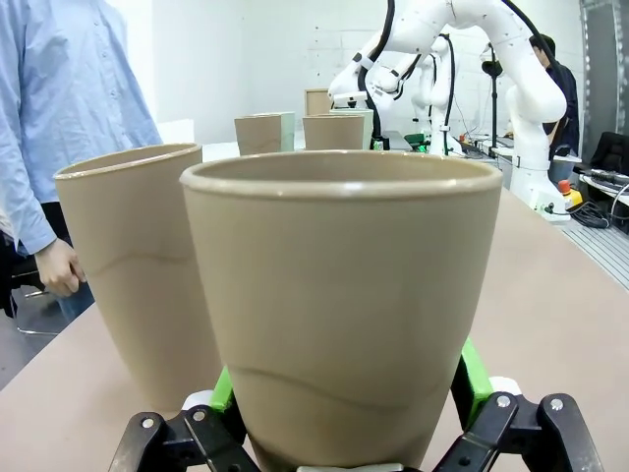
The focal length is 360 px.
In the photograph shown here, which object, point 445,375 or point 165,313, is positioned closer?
point 445,375

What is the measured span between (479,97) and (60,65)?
342.0 centimetres

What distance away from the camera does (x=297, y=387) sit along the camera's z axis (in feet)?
0.238

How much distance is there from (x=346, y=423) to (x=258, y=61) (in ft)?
12.475

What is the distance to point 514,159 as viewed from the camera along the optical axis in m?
0.908

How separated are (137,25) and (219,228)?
2277mm

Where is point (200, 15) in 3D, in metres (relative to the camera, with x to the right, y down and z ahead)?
(-0.854, -1.683, 2.177)

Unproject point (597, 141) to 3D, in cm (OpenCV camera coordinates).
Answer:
(296.9, -106.9, 281.6)

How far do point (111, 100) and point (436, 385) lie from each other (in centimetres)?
78.1

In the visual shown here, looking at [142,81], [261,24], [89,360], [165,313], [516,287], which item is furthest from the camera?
[261,24]

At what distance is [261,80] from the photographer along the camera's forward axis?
3.397 meters

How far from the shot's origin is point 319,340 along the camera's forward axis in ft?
0.214

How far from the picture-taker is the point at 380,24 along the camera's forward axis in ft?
10.194

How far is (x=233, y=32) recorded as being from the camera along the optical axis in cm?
284.5

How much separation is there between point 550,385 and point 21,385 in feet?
1.388

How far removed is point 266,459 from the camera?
0.315 ft

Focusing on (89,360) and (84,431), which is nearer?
(84,431)

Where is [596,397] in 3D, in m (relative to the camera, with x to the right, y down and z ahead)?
(0.205, 0.113, 0.184)

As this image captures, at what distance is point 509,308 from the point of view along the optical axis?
1.005ft

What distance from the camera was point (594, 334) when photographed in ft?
0.816

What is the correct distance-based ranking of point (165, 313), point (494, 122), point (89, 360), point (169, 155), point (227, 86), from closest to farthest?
point (169, 155), point (165, 313), point (89, 360), point (494, 122), point (227, 86)

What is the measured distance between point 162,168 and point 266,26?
12.253ft

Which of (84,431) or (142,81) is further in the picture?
(142,81)
